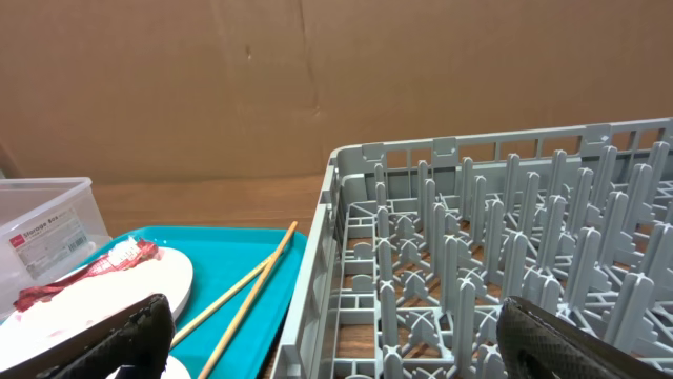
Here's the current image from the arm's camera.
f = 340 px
Determine whether the red snack wrapper seen at [106, 264] must move left or right to become horizontally centred in the image. right
If the robot picked up the red snack wrapper seen at [106, 264], would it need to carry it left or right to reach the chopstick seen at [244, 308]? right
